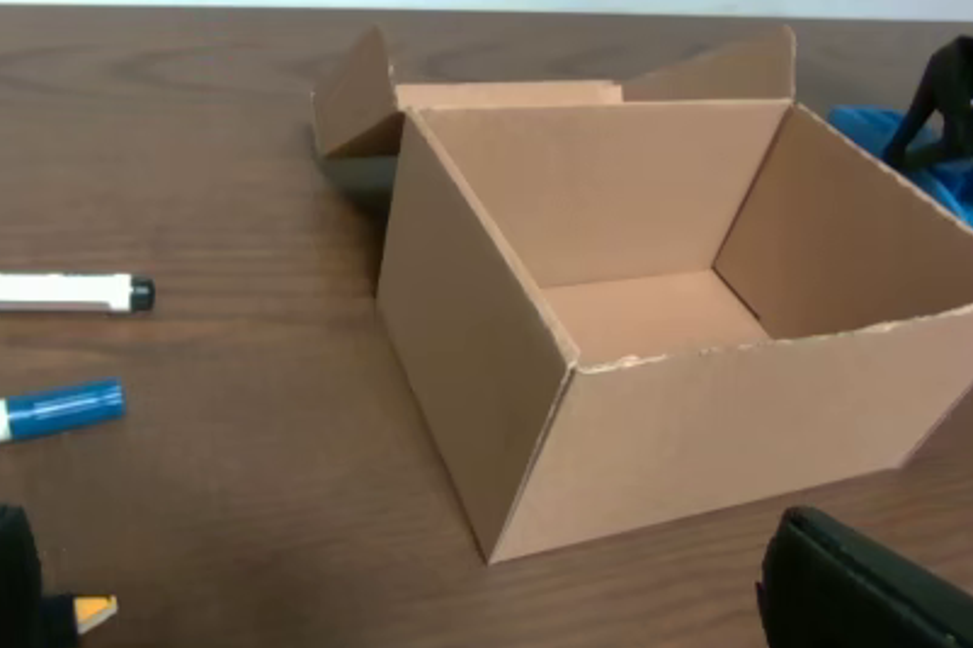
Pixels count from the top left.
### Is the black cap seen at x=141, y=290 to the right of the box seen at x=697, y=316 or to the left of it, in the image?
left

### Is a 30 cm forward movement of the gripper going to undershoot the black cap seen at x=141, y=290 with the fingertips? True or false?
false

